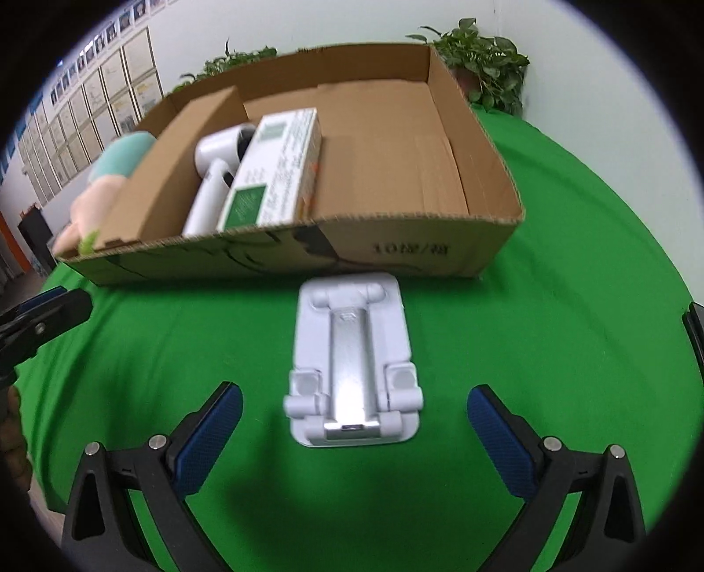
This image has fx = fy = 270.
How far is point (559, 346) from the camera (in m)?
0.146
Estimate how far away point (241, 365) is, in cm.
15.9
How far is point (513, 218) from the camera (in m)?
0.118
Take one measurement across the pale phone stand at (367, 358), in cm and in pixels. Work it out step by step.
Actual size ≈ 6.4 cm
Edges: (293, 365), (410, 355)
Size in the image = √((410 − 293)² + (365 − 355)²) = 117 px
